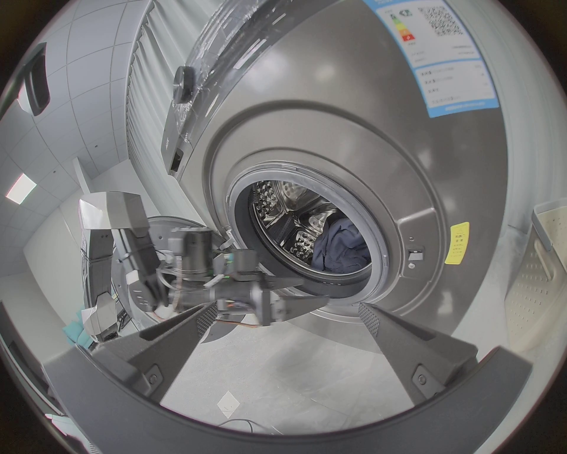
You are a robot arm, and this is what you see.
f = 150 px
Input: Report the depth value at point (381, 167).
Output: approx. 0.119 meters
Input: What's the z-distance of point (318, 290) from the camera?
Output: approx. 0.358 meters
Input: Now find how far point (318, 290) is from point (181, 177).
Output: approx. 0.455 meters
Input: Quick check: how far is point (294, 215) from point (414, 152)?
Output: approx. 0.544 meters
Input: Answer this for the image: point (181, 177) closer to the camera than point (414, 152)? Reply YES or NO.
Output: NO
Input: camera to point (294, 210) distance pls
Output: approx. 0.621 meters
